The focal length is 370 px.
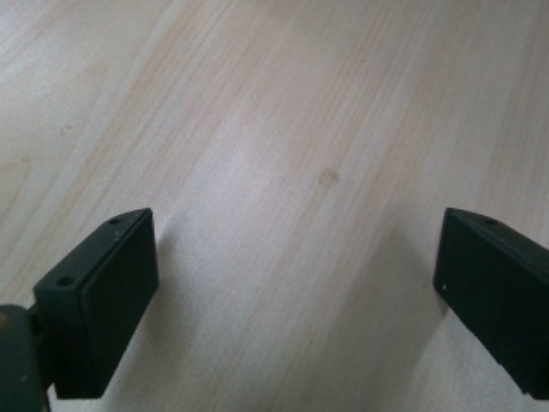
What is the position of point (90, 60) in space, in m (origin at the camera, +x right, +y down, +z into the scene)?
(-0.064, -0.050, 0.126)

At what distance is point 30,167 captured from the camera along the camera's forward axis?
11.1 cm

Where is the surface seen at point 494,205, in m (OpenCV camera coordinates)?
(0.065, 0.000, 0.112)

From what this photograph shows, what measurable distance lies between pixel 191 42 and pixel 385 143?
7.6cm

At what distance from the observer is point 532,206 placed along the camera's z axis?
0.113 meters

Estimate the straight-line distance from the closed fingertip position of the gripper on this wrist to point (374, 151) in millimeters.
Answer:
36

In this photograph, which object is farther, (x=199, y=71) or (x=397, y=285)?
(x=199, y=71)

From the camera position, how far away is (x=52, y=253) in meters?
0.102

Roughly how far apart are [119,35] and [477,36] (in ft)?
0.421

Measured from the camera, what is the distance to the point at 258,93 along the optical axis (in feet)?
0.405

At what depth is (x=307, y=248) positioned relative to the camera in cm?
10.6

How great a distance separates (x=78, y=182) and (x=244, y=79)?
6.3cm

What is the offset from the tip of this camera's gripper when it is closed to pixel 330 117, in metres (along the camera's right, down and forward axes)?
(0.013, -0.036, 0.007)

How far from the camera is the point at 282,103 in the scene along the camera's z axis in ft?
0.401

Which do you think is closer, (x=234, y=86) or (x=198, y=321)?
(x=198, y=321)

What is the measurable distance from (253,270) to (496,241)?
0.191 ft

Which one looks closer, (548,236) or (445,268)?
(445,268)

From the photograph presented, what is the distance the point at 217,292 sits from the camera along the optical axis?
0.100 m

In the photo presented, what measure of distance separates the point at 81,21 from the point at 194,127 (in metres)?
0.063

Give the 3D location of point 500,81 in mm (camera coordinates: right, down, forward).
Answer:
(76, -42, 129)

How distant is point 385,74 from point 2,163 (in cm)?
12.7

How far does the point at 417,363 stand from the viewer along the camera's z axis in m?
0.096

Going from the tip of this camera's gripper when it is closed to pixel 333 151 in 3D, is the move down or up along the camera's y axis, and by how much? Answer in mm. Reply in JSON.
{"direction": "up", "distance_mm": 24}

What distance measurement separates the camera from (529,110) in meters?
0.125

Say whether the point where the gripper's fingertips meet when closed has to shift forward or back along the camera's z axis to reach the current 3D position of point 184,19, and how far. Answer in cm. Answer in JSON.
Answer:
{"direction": "forward", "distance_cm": 2.0}
